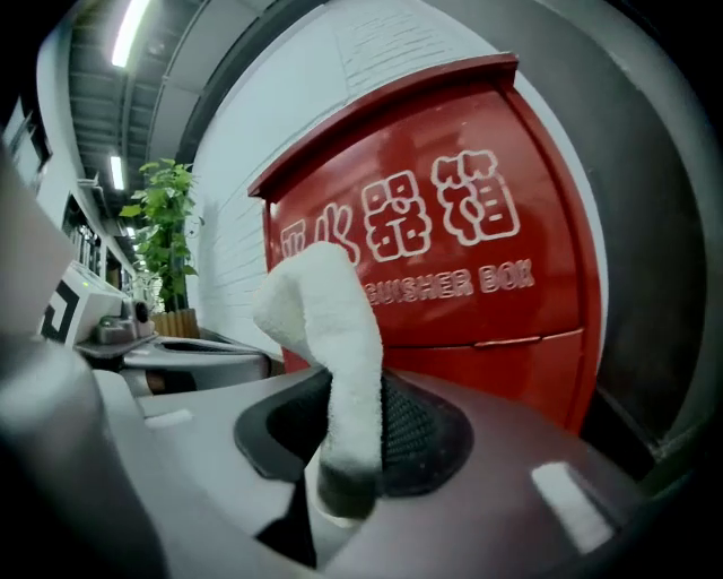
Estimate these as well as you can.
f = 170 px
Input: Checking: how far is the box at (452, 261) from my camera right now?
Output: The box at (452, 261) sits about 109 millimeters away.
Input: Is point (419, 362) at a shallower depth than the cloth at (329, 329)? (Y/N)
Output: N
Input: Which of the two, point (272, 205) or point (372, 184), is further from the camera?
Output: I'd go with point (272, 205).
Input: Between the cloth at (329, 329) and the box at (452, 261), how far is it?
Output: I'd say 92 millimeters.
Input: How far does point (417, 202) lie from the point of view of this shot?
Output: The camera is 116 millimeters from point (417, 202).
Input: At what distance from the camera does point (240, 376) appear?
Output: The depth is 96 millimeters.
Input: For this image, determine the depth of point (271, 353).
Output: Roughly 664 millimeters.
